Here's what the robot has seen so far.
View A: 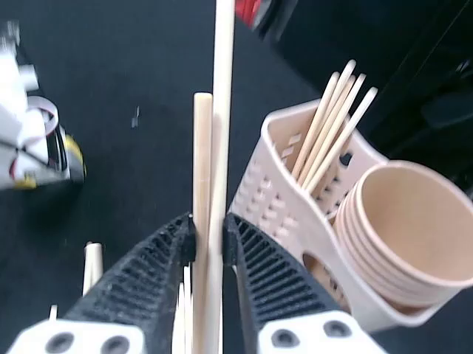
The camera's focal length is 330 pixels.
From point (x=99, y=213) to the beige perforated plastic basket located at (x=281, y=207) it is 19.3 cm.
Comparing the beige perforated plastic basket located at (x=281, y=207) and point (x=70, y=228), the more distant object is point (x=70, y=228).
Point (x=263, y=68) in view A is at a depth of 52.3 cm.
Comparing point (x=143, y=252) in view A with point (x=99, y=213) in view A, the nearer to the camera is point (x=143, y=252) in view A.
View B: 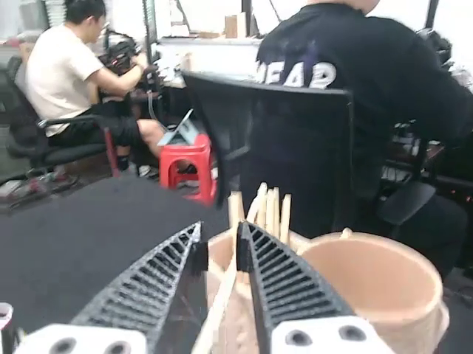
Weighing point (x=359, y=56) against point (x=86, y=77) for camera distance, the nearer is point (x=359, y=56).
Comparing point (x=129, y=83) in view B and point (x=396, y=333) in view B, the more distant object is point (x=129, y=83) in view B.
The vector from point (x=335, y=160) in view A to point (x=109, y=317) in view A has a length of 22.5 cm.
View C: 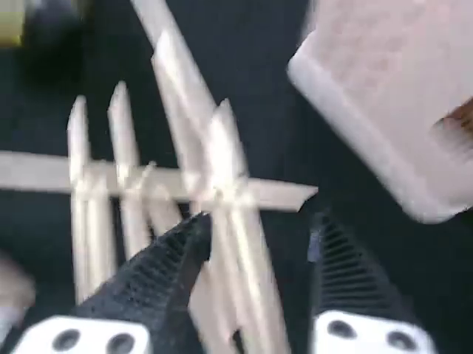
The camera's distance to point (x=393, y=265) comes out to 19.4 cm.
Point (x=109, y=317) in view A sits 8.2 cm from the camera.
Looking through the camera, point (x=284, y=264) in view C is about 19.1 cm away.
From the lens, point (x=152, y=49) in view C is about 22.0 cm away.
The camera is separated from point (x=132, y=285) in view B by 9.3 cm.
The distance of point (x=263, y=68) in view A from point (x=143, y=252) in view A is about 46.5 cm.
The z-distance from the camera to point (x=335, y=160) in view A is 27.4 cm.
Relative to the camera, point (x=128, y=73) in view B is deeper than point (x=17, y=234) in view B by 141.2 cm.
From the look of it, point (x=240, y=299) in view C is 18.3 cm from the camera.
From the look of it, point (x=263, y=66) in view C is 21.4 cm from the camera.
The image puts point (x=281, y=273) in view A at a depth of 10.0 cm.
